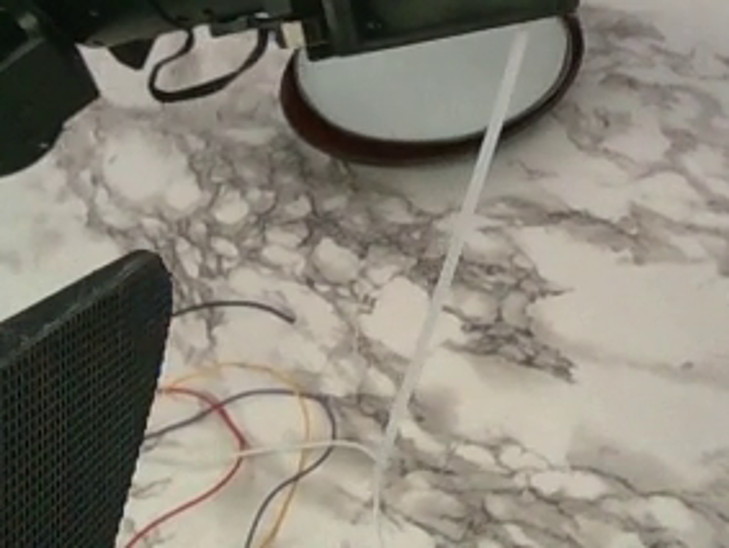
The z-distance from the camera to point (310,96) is 66.3 centimetres.
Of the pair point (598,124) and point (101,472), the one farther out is point (598,124).
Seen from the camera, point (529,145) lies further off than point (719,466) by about 17.0 centimetres.
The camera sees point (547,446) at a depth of 47.9 centimetres.
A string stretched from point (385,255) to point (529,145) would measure 11.7 centimetres.
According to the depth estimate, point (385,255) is 58.8 centimetres from the camera.
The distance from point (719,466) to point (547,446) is 7.9 centimetres.
